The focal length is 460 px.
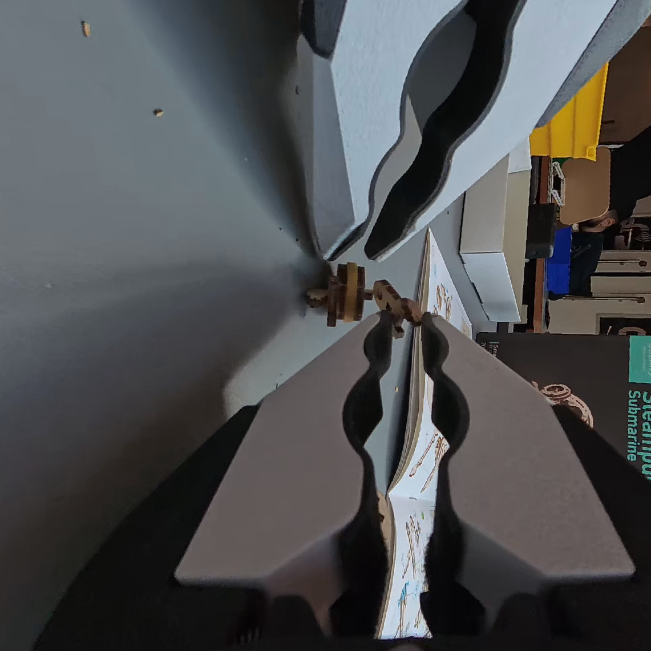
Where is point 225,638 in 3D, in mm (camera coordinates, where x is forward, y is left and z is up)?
(58, 12, -39)

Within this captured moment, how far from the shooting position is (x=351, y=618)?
17.3 cm

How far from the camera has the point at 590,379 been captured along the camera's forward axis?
35.2 cm

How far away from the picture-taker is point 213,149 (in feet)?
0.390

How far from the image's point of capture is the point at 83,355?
0.091m

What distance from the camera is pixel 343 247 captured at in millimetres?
148

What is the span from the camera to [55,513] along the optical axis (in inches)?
3.41

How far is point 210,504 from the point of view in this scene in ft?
0.255

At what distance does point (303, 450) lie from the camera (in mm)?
85

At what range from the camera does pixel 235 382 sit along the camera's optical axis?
0.125 metres
